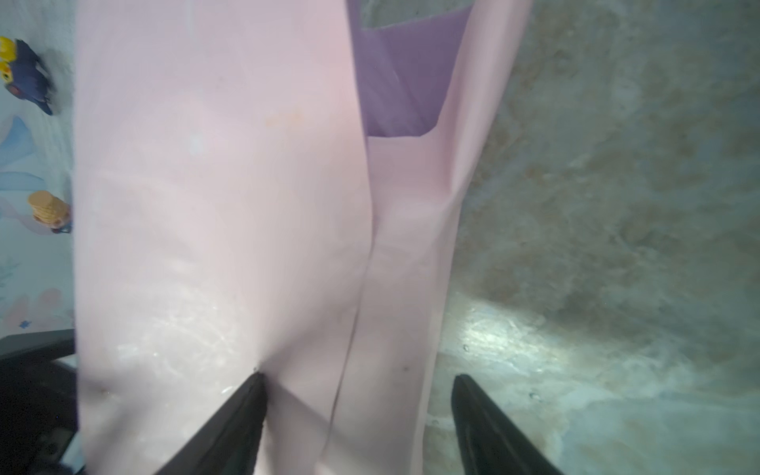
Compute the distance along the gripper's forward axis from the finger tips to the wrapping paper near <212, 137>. Approx. 1.3 centimetres.
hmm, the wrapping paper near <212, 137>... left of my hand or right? It's left for the wrapping paper near <212, 137>.
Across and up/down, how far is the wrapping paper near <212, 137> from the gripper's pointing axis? It's 4.2 centimetres left and 7.8 centimetres up in the gripper's frame.
